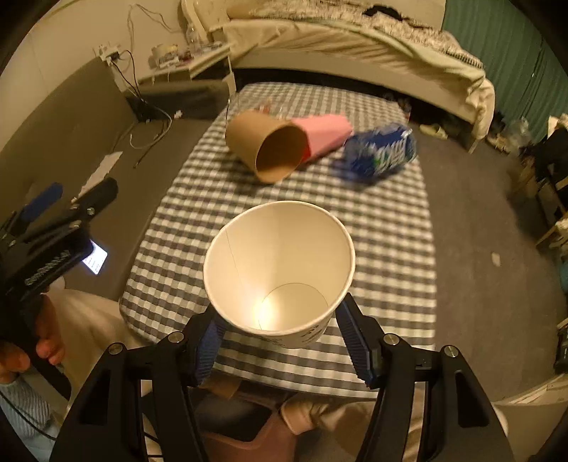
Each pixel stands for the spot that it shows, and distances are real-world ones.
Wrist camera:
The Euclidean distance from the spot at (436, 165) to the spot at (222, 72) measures 145 cm.
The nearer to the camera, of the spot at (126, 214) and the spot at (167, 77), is the spot at (126, 214).
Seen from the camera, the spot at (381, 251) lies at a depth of 25 cm.
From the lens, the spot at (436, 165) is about 103 cm away.
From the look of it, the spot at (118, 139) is 71 cm from the camera.
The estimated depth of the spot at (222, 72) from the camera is 107 cm.
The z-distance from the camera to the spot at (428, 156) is 106 cm.
